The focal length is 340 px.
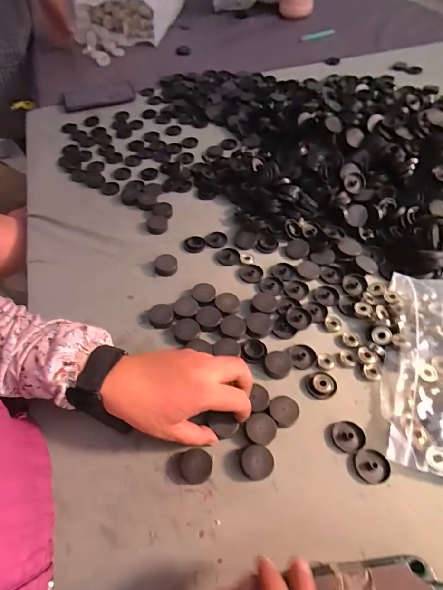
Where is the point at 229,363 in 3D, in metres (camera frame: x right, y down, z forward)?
(0.006, 0.070, 0.339)

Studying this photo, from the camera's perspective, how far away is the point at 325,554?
30.1 cm

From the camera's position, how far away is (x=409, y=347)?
43.1 centimetres

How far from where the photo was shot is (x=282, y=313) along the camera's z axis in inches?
18.55

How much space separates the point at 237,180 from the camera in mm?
612

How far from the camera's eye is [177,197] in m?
0.614

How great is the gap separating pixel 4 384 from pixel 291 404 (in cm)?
29.8

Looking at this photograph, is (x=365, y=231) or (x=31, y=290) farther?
(x=365, y=231)

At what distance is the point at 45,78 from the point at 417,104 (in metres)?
0.949

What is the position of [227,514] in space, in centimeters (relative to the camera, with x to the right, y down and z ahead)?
(0.5, 21.4, 31.7)

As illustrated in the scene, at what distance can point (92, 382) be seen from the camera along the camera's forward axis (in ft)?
0.948

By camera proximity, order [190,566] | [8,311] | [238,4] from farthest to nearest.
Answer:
[238,4] → [8,311] → [190,566]

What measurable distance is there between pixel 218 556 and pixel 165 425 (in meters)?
0.127

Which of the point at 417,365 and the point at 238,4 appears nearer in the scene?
the point at 417,365

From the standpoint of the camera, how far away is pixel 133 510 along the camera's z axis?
0.313 metres

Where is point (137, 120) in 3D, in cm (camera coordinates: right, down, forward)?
(-18.4, -36.4, 75.5)

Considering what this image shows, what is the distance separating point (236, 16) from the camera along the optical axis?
1.177m

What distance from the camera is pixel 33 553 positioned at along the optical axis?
21.9 cm

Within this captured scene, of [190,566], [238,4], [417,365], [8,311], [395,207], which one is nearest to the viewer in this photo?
[190,566]

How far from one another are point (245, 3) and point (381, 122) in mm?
821

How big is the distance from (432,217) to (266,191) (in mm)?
235

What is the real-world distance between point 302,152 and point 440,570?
1.870 feet

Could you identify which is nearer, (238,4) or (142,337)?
(142,337)
